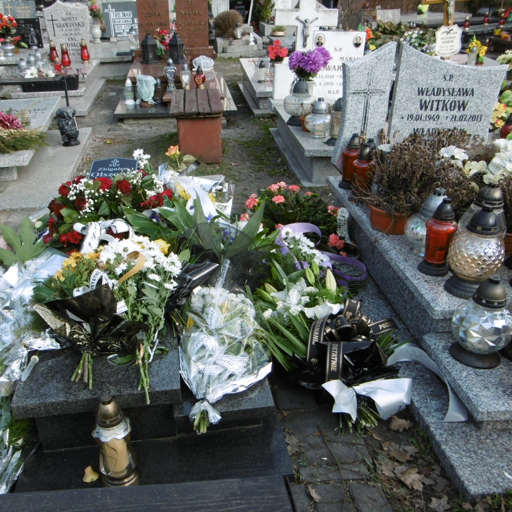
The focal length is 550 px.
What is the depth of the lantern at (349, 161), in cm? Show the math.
Opposite edges: (355, 133), (343, 188)
Physical span ≈ 32.1 cm
Span in pixels = sqrt((355 - 343)^2 + (188 - 133)^2) = 56 px
Distance from the camera = focal length * physical span / span in pixels = 550 * 32.1 / 56 = 315.3 cm
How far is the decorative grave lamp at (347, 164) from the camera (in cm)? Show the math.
Opposite edges: (355, 133), (342, 188)
Physical span ≈ 32.0 cm
Span in pixels = sqrt((355 - 342)^2 + (188 - 133)^2) = 57 px
Distance from the camera = focal length * physical span / span in pixels = 550 * 32.0 / 57 = 308.8 cm
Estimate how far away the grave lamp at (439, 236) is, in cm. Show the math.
Opposite edges: (447, 197), (430, 275)
Physical span ≈ 33.1 cm
Span in pixels = sqrt((447 - 430)^2 + (275 - 197)^2) = 80 px
Distance from the camera = focal length * physical span / span in pixels = 550 * 33.1 / 80 = 227.6 cm
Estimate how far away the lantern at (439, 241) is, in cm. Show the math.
Opposite edges: (447, 196), (430, 275)
Physical span ≈ 33.1 cm
Span in pixels = sqrt((447 - 430)^2 + (275 - 196)^2) = 81 px
Distance from the camera = focal length * physical span / span in pixels = 550 * 33.1 / 81 = 224.8 cm
